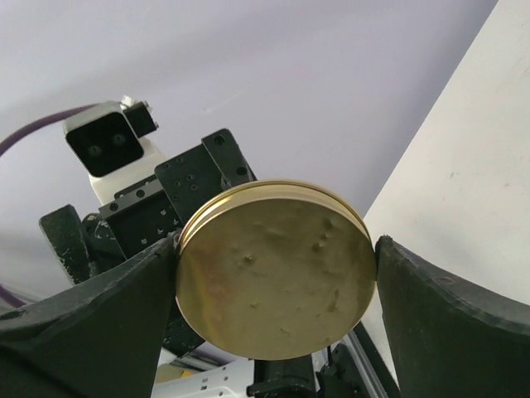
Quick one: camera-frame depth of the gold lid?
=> The gold lid lies at roughly 5.3 inches from the camera.
